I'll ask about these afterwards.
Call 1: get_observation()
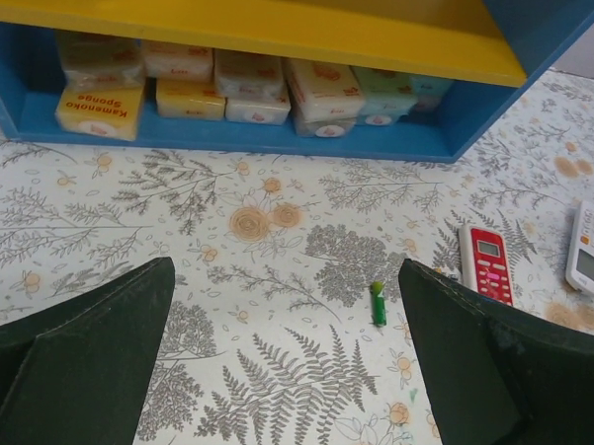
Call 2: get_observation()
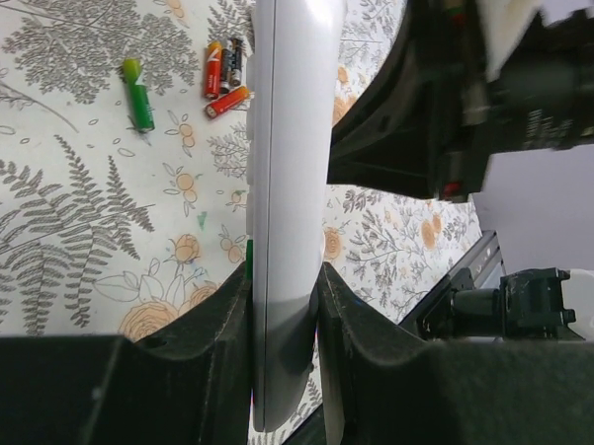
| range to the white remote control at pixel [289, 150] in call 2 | 8.3cm |
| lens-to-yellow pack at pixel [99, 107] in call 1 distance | 36.0cm |
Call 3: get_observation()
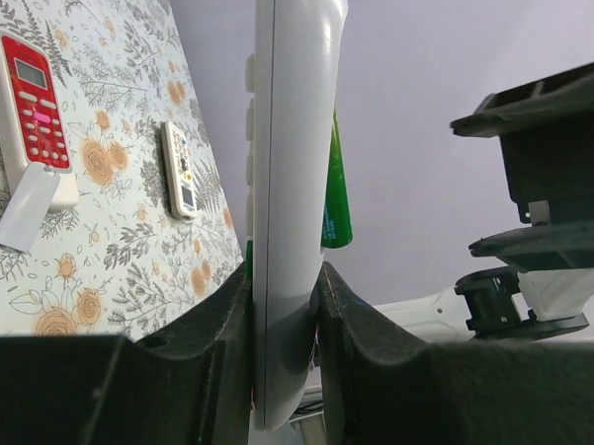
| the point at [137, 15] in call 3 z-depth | 54.4cm |
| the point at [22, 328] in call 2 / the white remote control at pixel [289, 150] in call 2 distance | 16.6cm |
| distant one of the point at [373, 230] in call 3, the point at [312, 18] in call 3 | the point at [373, 230] in call 3 |
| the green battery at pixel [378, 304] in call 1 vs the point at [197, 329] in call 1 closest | the point at [197, 329] in call 1 |
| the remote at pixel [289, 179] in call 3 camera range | 8.7cm |
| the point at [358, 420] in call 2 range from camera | 6.2cm |
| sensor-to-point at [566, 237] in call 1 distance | 50.6cm |
